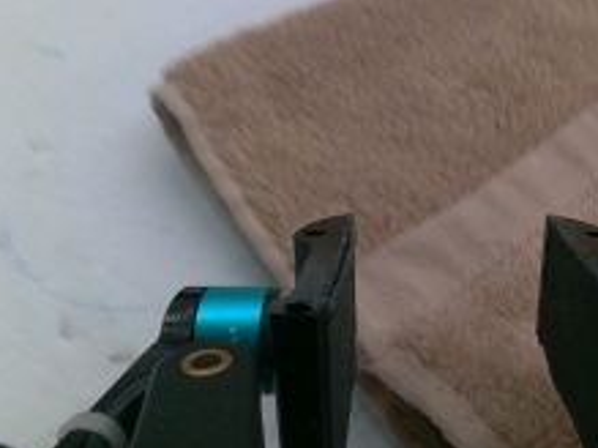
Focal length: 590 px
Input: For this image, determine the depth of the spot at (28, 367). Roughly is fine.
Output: 14 centimetres.
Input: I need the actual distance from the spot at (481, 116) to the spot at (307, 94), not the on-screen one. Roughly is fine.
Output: 5 centimetres.
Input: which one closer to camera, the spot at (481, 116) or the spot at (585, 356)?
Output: The spot at (585, 356).
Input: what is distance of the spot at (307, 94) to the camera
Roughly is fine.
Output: 17 centimetres.
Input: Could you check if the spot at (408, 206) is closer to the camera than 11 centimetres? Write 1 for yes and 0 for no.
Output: 0
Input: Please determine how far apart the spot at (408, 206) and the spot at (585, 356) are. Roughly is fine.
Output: 8 centimetres.
